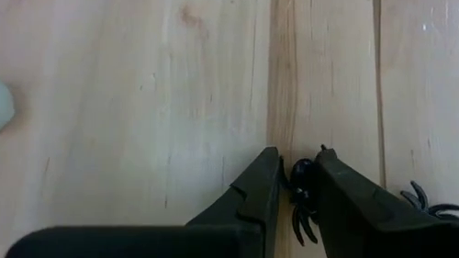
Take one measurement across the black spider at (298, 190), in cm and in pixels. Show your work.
Actual span ~ 2.9 cm
Endpoints: (297, 161), (301, 243)
Span in pixels = sqrt((301 - 297)**2 + (243 - 161)**2) = 82 px
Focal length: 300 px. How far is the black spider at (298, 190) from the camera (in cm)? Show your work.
Distance from the camera = focal length * actual span / span in pixels = 300 * 2.9 / 82 = 10.6 cm
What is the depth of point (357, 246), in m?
0.067
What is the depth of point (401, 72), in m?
0.119
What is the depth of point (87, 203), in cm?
10.3
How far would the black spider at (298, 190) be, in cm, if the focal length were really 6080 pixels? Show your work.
Distance from the camera = focal length * actual span / span in pixels = 6080 * 2.9 / 82 = 215.0 cm
